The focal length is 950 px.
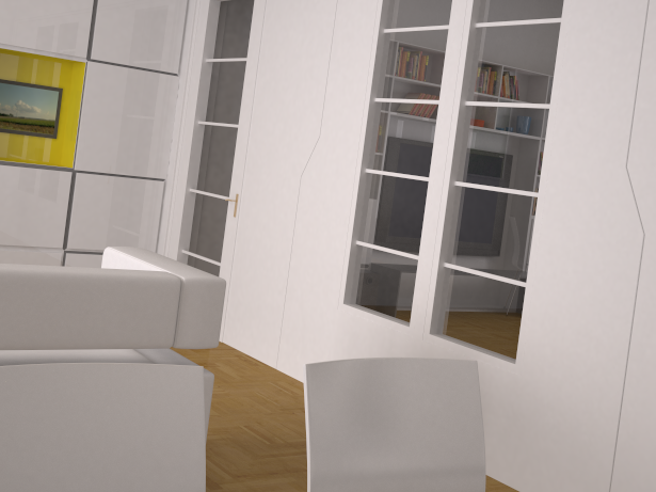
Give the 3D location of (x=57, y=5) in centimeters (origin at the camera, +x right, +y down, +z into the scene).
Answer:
(-196, -173, 675)

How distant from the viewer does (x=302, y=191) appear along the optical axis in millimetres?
5812

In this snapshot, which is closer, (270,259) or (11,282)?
(11,282)

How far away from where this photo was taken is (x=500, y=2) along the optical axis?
452 cm

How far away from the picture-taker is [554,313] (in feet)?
13.5

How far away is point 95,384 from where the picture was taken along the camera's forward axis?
1710 mm

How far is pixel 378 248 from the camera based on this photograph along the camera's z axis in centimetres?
522

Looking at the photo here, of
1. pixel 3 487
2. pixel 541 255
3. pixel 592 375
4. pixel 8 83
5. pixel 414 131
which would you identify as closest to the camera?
pixel 3 487

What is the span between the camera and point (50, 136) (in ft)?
23.5

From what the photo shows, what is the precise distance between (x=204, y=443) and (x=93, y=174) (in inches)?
221

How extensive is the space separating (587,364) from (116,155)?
4.36 metres

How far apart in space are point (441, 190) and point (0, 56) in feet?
12.5

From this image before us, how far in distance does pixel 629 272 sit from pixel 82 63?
467cm

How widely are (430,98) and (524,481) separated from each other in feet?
6.44

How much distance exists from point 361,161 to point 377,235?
43 cm

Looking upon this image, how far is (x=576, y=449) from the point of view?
3.98m

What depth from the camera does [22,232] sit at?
6.88 m

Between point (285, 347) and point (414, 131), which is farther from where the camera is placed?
point (285, 347)

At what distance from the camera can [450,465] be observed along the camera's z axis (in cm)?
212

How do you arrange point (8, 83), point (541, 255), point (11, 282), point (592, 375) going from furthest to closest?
point (8, 83) → point (541, 255) → point (592, 375) → point (11, 282)

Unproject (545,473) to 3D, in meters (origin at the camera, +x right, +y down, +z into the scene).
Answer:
(0.93, 0.97, 4.12)

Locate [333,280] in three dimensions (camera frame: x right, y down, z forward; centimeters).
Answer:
(3, 19, 549)

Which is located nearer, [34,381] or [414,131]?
[34,381]
